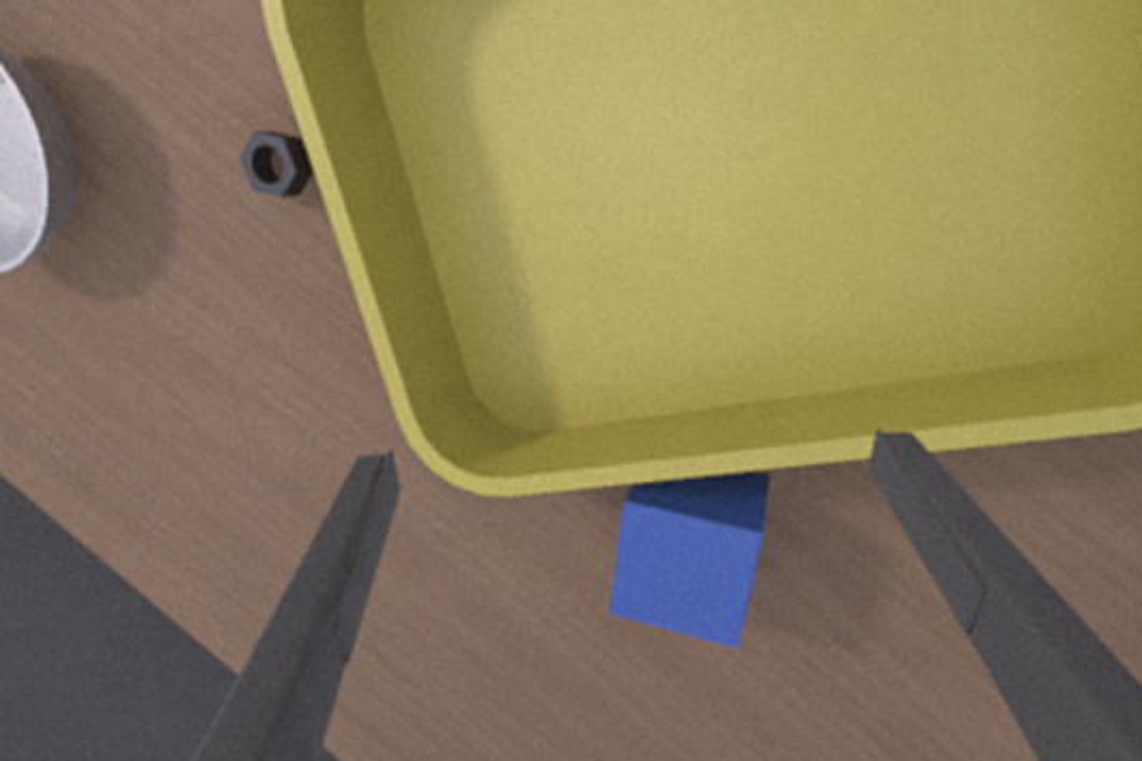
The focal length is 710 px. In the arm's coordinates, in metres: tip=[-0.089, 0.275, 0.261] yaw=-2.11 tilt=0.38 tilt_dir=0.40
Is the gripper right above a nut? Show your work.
Nut: pixel (265, 170)
Where the gripper would land: (726, 289)
Error right in the picture: about -0.207 m
Error up in the picture: about 0.052 m
Picture right, in the arm's axes = (cos(yaw), sin(yaw)) = (cos(-2.11), sin(-2.11)) = (-0.513, -0.858)
Picture up, in the arm's axes = (-sin(yaw), cos(yaw)) = (0.858, -0.513)
Move = error right * picture right + error up * picture up = -0.207 * (-0.513, -0.858) + 0.052 * (0.858, -0.513) = (0.151, 0.151) m
Goal = tip + move = (-0.089, 0.275) + (0.151, 0.151) = (0.062, 0.426) m
Length of the move = sqrt(0.151^2 + 0.151^2) = 0.214 m
Lined up (within 0.02 m)? 0.214 >= 0.02, so no
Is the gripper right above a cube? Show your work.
Cube: pixel (691, 553)
Where the gripper would land: (726, 289)
Error right in the picture: about -0.006 m
Error up in the picture: about -0.091 m
Picture right, in the arm's axes = (cos(yaw), sin(yaw)) = (cos(-2.11), sin(-2.11)) = (-0.513, -0.858)
Picture up, in the arm's axes = (-sin(yaw), cos(yaw)) = (0.858, -0.513)
Move = error right * picture right + error up * picture up = -0.006 * (-0.513, -0.858) + (-0.091) * (0.858, -0.513) = (-0.075, 0.052) m
Goal = tip + move = (-0.089, 0.275) + (-0.075, 0.052) = (-0.164, 0.327) m
Length of the move = sqrt((-0.075)^2 + 0.052^2) = 0.091 m
Lined up (within 0.02 m)? 0.091 >= 0.02, so no
